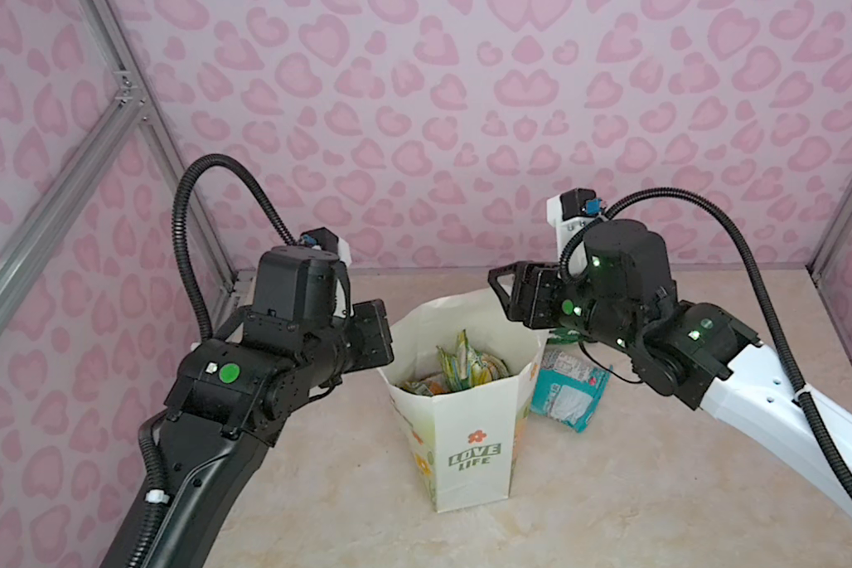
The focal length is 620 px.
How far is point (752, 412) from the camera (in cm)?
49.8
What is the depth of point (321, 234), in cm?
61.6
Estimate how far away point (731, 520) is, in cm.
90.8
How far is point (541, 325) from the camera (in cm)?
64.9
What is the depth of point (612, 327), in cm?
58.2
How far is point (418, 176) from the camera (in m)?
1.10
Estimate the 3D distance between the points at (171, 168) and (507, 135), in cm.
56.5
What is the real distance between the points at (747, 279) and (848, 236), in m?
0.75
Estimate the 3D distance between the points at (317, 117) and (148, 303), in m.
0.41
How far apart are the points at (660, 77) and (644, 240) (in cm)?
55.9
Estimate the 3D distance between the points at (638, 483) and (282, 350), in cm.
63.6
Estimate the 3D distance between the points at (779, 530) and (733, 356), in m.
0.52
